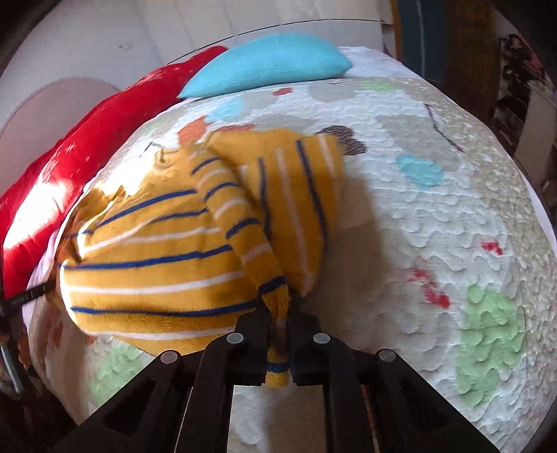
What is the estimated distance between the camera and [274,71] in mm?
367

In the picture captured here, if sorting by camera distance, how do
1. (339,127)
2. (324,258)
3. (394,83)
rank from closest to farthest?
(324,258) < (339,127) < (394,83)

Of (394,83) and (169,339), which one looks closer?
(169,339)

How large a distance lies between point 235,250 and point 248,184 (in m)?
0.063

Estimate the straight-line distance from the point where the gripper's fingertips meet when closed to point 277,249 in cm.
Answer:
3.2

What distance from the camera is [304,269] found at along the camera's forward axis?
0.134 m

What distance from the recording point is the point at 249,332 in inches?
3.19

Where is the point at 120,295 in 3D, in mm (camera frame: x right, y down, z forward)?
(-114, 41, 124)

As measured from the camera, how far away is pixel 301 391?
0.318 feet

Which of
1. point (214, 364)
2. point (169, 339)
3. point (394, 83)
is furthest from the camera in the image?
point (394, 83)

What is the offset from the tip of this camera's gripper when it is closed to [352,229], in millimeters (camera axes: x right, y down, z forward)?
(55, -44, 20)

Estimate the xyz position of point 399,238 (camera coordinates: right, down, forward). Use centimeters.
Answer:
(8.8, -0.1, 13.5)

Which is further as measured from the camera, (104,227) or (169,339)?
(104,227)

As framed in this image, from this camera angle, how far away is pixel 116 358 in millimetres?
129

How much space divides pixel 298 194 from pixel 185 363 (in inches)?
5.14

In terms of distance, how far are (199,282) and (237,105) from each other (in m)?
0.375

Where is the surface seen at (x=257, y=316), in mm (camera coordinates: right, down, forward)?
(-8, 35, 92)

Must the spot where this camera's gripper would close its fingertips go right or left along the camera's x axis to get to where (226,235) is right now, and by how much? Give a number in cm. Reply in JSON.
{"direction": "left", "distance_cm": 3.2}

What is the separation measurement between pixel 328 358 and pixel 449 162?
0.224 m

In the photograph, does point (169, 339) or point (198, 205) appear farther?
point (198, 205)

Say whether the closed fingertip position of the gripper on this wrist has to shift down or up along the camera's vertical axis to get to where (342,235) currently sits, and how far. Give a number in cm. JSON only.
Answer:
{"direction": "up", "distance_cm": 3.9}

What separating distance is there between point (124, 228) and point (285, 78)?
17.63 inches

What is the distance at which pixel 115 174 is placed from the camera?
0.366m

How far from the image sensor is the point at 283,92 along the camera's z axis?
1.097 ft

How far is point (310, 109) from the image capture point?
275 millimetres

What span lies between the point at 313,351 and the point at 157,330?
0.333ft

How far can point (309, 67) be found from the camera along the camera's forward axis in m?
0.343
